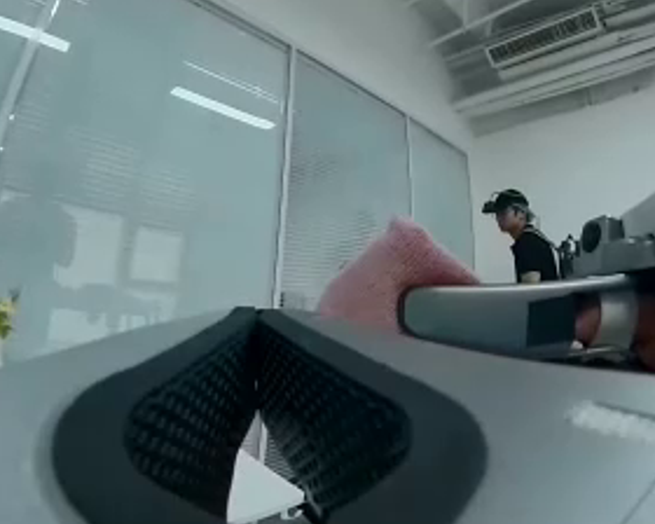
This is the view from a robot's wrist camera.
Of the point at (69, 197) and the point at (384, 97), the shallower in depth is the point at (69, 197).
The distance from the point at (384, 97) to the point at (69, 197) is 2.06 m.
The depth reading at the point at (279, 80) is 1.57 m.
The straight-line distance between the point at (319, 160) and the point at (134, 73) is 1.02 m.
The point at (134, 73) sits 1.03 m from the camera.
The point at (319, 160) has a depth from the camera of 1.78 m.
